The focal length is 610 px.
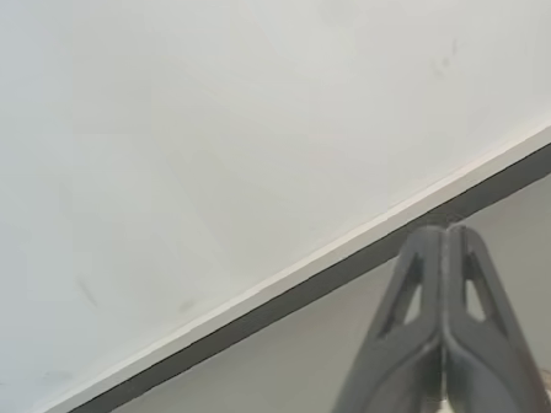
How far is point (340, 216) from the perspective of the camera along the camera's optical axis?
795 millimetres

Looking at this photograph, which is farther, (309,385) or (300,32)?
(309,385)

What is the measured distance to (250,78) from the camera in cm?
69.2

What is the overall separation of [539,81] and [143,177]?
473mm

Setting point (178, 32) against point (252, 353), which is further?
point (252, 353)

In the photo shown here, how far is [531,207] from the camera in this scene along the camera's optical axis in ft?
2.33

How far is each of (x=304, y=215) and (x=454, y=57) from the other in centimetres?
27.9

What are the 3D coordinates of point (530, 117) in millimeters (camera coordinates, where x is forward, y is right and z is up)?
(676, 296, 109)

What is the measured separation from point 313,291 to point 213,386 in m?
0.20

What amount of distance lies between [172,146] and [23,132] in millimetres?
151

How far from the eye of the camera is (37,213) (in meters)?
0.83

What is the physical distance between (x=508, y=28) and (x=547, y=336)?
33.3 centimetres

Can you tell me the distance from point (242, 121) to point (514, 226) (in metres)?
0.34

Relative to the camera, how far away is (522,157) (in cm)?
70.9

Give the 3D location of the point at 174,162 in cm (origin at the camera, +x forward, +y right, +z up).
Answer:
(76.9, -11.0, 5.0)

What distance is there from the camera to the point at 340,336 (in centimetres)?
81.2

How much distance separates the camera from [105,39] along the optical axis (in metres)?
0.69

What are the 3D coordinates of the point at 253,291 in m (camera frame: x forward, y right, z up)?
(0.883, -0.027, -0.118)

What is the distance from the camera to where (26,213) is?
833 millimetres

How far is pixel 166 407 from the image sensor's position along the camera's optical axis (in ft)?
3.25

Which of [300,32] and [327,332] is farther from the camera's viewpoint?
[327,332]
